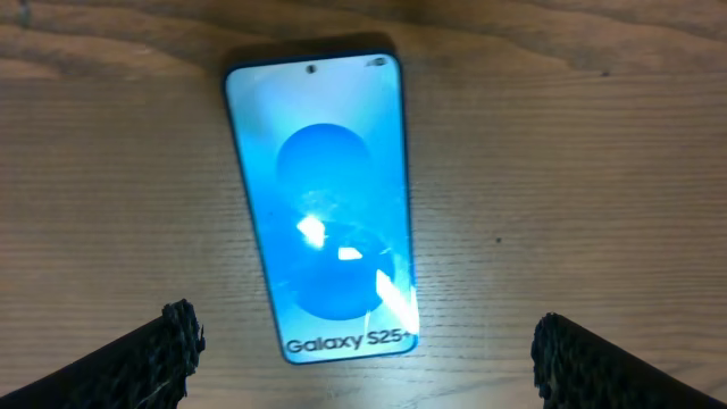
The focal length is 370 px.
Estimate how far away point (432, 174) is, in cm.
17.9
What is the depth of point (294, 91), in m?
0.153
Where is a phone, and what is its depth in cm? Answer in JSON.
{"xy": [316, 107], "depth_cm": 15.6}
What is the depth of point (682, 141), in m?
0.182
